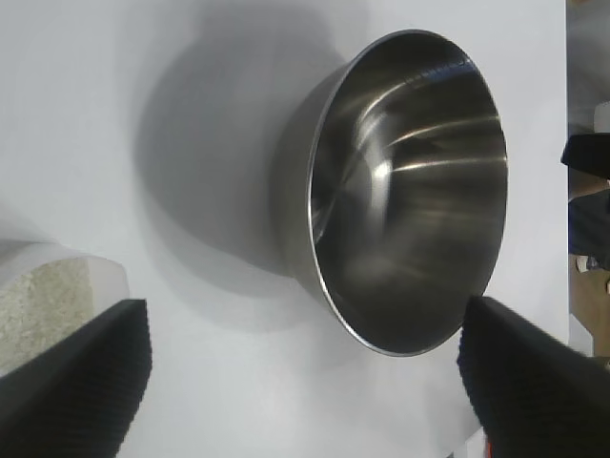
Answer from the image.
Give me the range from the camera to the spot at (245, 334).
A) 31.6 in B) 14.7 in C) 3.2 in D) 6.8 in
B) 14.7 in
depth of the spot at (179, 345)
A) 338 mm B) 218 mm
A) 338 mm
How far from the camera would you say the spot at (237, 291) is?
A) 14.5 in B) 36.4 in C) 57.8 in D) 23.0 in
A) 14.5 in
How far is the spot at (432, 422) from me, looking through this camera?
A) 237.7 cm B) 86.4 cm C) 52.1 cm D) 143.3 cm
C) 52.1 cm
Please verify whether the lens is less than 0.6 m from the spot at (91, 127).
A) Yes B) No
A) Yes
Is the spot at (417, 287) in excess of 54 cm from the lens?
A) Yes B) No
B) No
